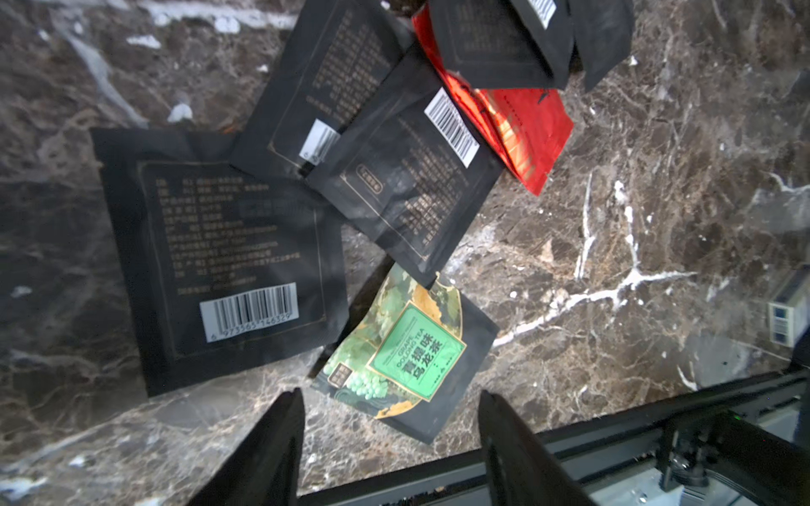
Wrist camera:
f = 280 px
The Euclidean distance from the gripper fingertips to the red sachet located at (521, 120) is 5.4 in.
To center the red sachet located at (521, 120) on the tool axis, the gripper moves 2.5 in to the right and 3.0 in up.
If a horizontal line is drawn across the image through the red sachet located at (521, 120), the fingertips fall below it.
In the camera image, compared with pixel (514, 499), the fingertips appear higher.
